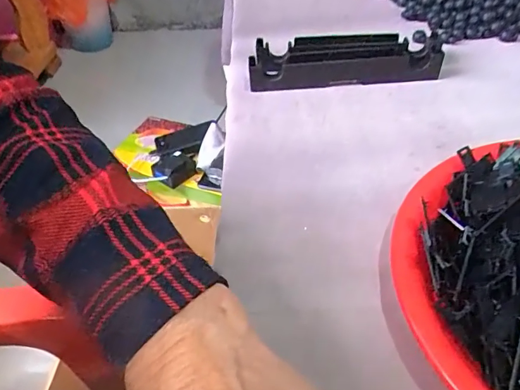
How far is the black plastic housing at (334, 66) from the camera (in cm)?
47.8
